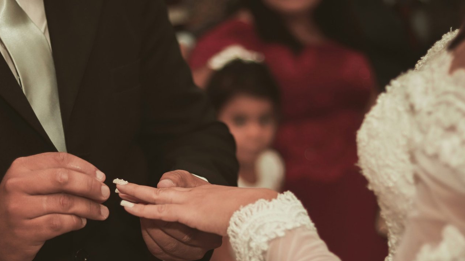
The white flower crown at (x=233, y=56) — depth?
200.3 cm.

